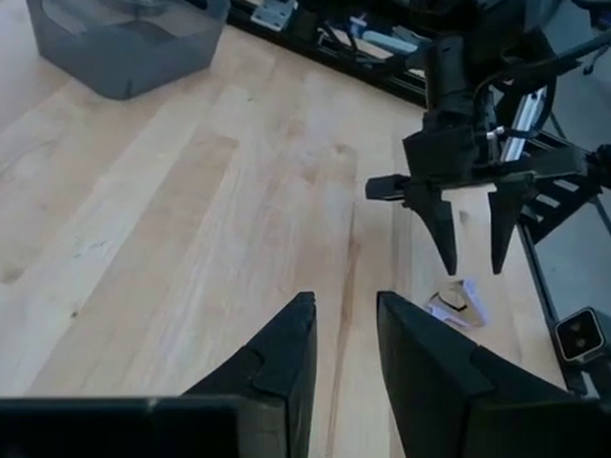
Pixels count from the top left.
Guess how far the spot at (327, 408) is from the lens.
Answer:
Approximately 300 millimeters
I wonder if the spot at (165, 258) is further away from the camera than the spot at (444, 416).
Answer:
Yes
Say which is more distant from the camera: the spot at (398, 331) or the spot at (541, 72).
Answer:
The spot at (541, 72)
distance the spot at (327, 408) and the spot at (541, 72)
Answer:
Approximately 291 millimeters
